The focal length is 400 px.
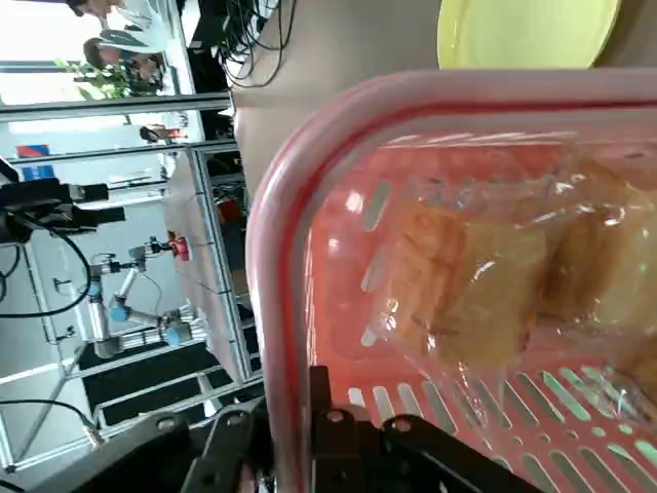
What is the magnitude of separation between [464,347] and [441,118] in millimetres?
208

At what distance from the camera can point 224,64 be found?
113.5 centimetres

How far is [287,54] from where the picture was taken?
0.809 m

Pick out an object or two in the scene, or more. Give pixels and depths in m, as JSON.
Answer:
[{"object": "packs", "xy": [493, 299], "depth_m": 0.258}]

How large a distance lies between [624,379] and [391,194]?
0.197 metres

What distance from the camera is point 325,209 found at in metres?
0.235

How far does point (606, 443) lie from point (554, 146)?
0.539ft

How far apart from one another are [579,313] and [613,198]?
0.079m

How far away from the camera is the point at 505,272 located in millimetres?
253

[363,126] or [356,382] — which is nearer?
[363,126]

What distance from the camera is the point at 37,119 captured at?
100.3cm

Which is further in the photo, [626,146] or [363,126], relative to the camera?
[626,146]

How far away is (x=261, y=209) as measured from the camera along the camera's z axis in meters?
0.094

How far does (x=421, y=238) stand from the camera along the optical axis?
0.825 ft

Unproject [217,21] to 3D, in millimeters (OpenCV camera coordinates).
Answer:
(-267, -538, 934)

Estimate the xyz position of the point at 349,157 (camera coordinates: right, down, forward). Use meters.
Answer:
(0.005, -0.021, 0.092)

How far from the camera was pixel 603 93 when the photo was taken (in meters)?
0.088

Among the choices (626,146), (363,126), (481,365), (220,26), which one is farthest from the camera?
(220,26)
